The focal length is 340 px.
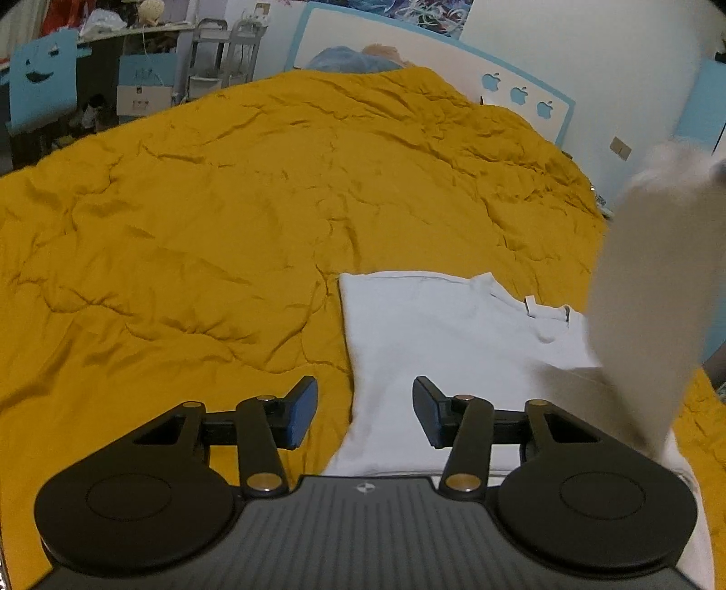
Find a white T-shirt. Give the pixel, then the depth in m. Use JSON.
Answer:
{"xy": [436, 327], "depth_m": 0.325}

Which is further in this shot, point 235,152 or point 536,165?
point 536,165

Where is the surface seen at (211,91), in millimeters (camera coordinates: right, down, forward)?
(-673, -923, 1152)

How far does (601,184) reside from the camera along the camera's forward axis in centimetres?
155.5

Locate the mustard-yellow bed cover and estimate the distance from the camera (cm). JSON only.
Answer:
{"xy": [204, 218], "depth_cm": 34.0}

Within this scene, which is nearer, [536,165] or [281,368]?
[281,368]

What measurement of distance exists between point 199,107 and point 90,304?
55.5 centimetres

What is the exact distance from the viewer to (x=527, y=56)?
4.004 feet

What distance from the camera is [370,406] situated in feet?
0.78

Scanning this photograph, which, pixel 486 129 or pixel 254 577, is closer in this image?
pixel 254 577

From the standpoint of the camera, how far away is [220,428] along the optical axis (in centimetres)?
8.5

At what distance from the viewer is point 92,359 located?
0.620ft

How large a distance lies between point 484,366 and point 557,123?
172.1 centimetres

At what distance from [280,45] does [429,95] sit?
844 millimetres

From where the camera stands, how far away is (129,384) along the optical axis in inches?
7.45

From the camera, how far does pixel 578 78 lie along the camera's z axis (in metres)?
1.22

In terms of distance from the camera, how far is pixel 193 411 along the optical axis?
0.09 m

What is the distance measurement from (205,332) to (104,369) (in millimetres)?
90

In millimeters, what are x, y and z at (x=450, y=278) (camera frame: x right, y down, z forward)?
(100, -31, 397)
